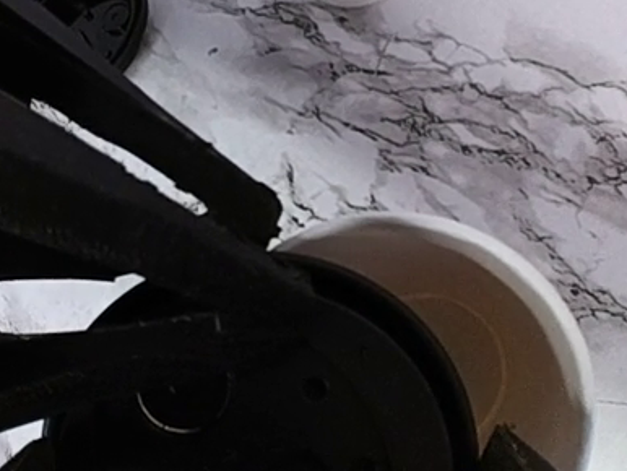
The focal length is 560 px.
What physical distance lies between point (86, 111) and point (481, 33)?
0.188 metres

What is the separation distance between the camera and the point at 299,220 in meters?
0.240

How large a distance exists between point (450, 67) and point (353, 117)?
4.9 centimetres

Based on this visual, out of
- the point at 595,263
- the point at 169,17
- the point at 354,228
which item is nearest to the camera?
the point at 354,228

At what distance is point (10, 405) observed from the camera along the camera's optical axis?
7.5cm

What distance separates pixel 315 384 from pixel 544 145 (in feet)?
0.546

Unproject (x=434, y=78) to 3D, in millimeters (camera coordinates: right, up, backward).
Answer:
(53, 67, -233)

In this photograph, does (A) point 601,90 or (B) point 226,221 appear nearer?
(B) point 226,221

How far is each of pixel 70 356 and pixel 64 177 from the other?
35mm

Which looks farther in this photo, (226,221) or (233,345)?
(226,221)

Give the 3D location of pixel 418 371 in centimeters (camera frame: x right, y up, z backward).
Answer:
(1.8, -2.3, -9.1)

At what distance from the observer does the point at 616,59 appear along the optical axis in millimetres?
211

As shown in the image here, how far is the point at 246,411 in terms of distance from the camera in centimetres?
9.2

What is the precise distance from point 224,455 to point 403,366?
3.4cm

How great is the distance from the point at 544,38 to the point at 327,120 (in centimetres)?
10.5

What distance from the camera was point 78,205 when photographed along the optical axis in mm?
64

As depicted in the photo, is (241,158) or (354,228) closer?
(354,228)

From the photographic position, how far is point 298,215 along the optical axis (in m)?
0.240

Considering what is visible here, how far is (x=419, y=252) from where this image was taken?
0.116m

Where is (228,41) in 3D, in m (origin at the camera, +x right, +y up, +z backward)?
(-0.042, 0.096, -0.264)

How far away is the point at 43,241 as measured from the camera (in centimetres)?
6.4

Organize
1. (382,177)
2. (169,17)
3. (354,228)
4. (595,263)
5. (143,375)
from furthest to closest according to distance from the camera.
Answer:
1. (169,17)
2. (382,177)
3. (595,263)
4. (354,228)
5. (143,375)

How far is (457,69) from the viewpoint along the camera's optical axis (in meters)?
0.231
